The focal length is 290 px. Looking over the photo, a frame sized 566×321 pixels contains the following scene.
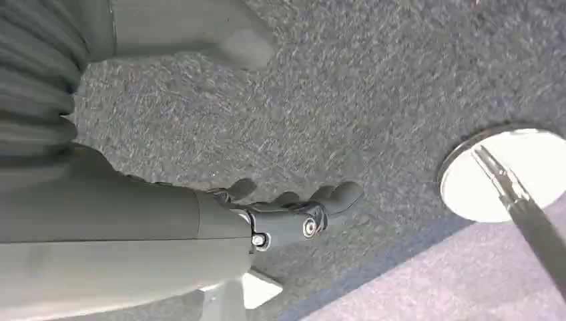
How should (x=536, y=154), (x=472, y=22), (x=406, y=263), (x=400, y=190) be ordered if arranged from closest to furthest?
(x=472, y=22)
(x=536, y=154)
(x=400, y=190)
(x=406, y=263)

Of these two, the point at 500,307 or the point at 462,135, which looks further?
the point at 500,307

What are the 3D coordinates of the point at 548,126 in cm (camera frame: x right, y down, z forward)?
(66.0, -9.1, 71.1)

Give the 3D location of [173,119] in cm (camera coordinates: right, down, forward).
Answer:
(-32.1, -12.6, 83.9)

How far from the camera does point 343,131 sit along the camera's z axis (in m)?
0.793

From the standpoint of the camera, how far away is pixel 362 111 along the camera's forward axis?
0.750 metres

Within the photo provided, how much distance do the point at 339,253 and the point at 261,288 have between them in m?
0.430

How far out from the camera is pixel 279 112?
782 millimetres

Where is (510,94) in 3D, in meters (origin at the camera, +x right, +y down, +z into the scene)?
(0.537, -0.161, 0.676)

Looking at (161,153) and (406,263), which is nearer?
(161,153)

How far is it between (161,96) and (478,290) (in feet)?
4.485

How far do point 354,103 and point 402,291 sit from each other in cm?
91.9

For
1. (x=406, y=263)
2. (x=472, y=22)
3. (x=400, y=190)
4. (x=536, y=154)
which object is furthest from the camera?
(x=406, y=263)

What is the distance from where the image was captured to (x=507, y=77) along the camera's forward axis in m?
0.656

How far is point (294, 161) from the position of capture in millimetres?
876

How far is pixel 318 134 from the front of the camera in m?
0.809

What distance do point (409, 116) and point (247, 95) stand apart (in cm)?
42.5

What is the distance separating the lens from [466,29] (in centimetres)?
60.8

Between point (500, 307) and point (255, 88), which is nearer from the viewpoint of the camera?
point (255, 88)

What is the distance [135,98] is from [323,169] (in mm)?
580

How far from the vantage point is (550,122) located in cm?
70.4

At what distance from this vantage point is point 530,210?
667 mm

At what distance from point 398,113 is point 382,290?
0.858m
